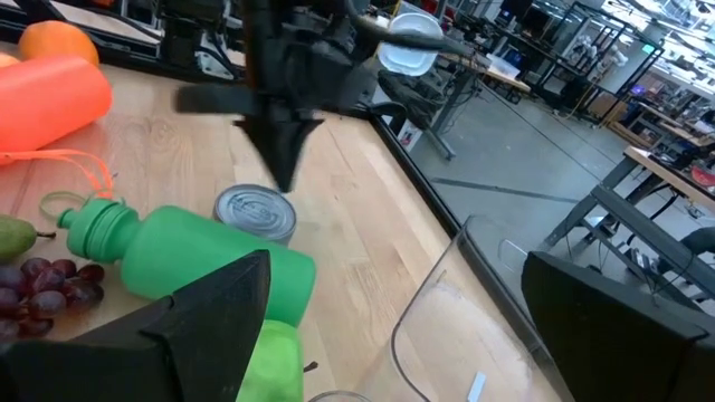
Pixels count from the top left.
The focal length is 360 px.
Compared with the green bottle seen at column 172, row 246, is the pear seen at column 18, row 233 on the right or the left in the picture? Left.
Picture the gripper moving 6 cm forward the way it points: would its fingertips end up past the green bottle seen at column 172, row 246? (Y/N) N.
If the gripper were moved 6 cm forward, would its fingertips pass beyond the pear seen at column 18, row 233? (Y/N) N.
